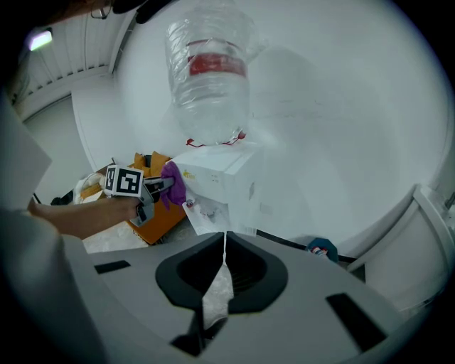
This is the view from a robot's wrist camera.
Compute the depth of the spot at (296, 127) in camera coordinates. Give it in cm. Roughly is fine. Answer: Maybe 40 centimeters.
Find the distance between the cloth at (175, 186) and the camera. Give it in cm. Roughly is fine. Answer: The camera is 35 centimeters from the cloth at (175, 186).
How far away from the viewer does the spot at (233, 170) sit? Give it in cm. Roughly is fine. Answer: Close to 26 centimeters.
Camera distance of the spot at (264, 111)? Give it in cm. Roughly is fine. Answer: Maybe 44 centimeters.
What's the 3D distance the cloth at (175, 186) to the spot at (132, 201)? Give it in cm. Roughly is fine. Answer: Just about 16 centimeters.
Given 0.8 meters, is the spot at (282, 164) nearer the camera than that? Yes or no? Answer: yes
